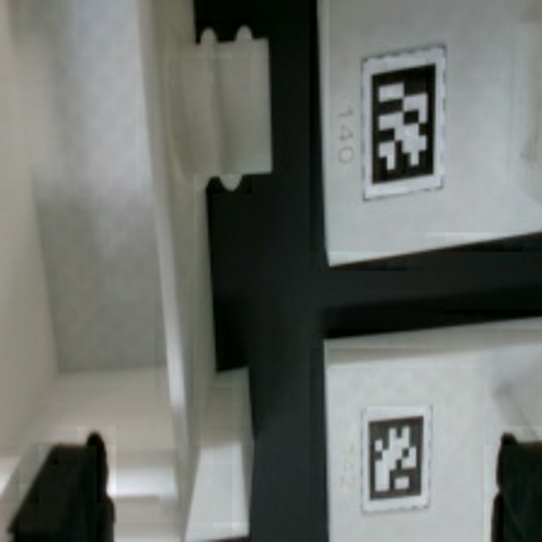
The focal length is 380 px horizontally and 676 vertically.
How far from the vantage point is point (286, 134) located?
5.35 inches

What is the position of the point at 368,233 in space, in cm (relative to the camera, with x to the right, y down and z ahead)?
(3.2, -0.6, 12.9)

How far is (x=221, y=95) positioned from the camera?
0.097 meters

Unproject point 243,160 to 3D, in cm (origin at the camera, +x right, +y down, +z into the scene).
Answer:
(-0.8, -1.6, 10.1)

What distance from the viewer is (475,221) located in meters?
0.128

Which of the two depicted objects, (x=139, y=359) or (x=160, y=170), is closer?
(x=160, y=170)

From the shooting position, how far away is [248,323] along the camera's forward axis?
15.0cm

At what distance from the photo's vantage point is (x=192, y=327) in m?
0.116

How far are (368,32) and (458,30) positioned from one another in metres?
0.027

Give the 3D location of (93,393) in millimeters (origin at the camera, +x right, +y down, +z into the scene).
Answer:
(-70, 27, 148)

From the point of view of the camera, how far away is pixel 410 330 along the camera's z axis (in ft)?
0.489

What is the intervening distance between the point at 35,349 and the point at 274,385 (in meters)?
0.090

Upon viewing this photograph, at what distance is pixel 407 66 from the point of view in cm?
11.9

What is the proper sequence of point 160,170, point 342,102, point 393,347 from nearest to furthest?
point 160,170 → point 342,102 → point 393,347

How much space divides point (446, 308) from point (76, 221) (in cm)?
14.1

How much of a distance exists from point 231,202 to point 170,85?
1.89 inches

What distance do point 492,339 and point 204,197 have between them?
0.109 metres

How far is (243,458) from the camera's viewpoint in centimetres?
12.9

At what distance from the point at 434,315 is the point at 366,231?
40 millimetres

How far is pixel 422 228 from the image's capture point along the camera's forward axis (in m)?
0.128

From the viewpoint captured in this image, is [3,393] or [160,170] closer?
[160,170]

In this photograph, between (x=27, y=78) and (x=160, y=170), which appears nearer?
(x=160, y=170)

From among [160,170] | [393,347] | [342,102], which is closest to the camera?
[160,170]
